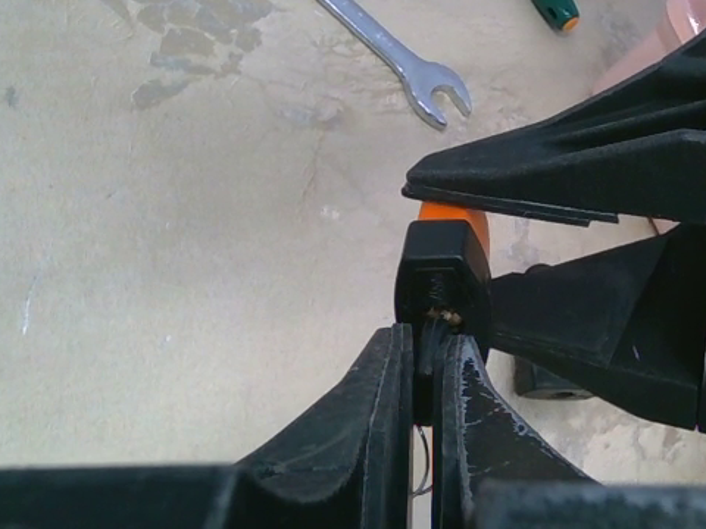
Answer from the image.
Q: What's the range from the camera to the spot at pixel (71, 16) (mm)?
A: Looks like 353 mm.
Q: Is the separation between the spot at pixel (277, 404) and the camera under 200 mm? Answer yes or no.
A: no
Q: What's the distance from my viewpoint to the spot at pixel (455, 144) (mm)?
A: Roughly 430 mm.
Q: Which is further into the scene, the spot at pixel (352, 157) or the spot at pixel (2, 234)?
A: That would be the spot at pixel (352, 157).
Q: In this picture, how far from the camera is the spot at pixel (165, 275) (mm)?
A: It's roughly 328 mm from the lens.
